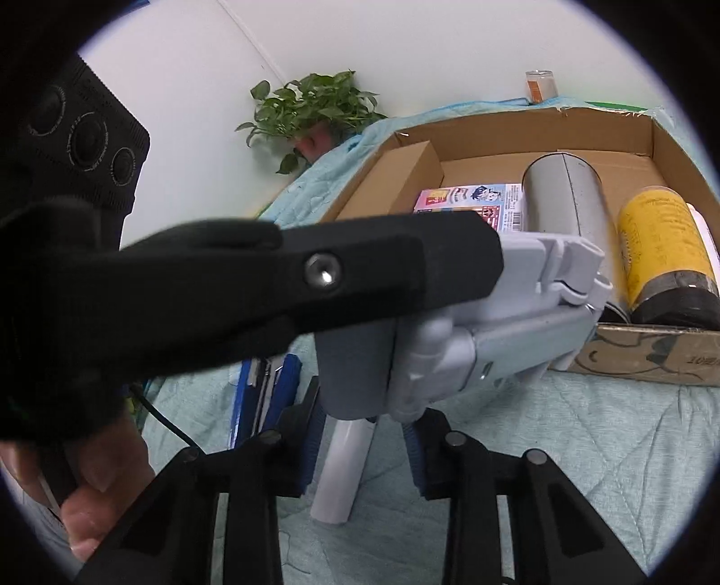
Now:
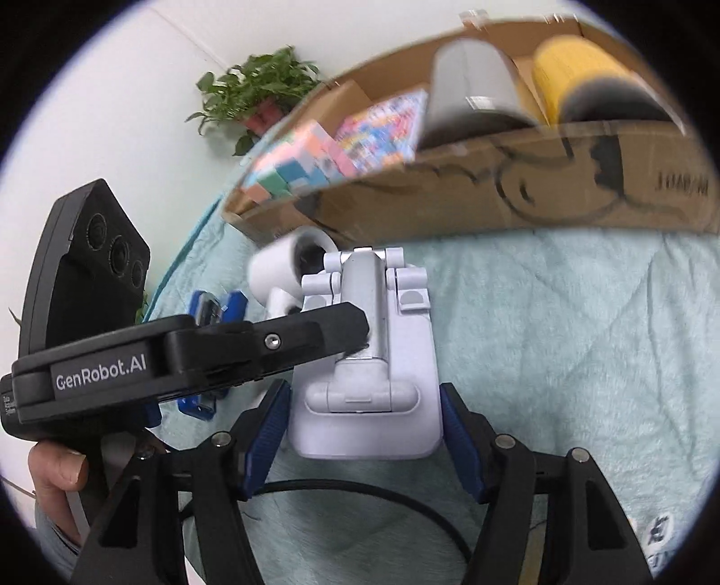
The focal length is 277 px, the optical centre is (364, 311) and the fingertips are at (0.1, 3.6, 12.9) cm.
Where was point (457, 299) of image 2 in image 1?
[516, 427]
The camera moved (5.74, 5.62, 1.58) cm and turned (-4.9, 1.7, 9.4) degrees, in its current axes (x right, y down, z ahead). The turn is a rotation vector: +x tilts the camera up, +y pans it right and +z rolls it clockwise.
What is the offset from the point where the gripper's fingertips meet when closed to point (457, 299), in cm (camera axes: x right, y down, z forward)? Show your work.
In image 1: (516, 427)
Lens distortion: too large to triangulate
Depth by eye ≈ 15.2 cm
Right of the camera ≈ 5.3 cm
Down from the camera ≈ -0.7 cm
Offset = (right, down, depth) - fingertips = (5.3, -0.7, 15.2) - (0.1, 3.6, 12.9) = (5.2, -4.3, 2.3) cm
Would the fingertips close on that exact spot? no
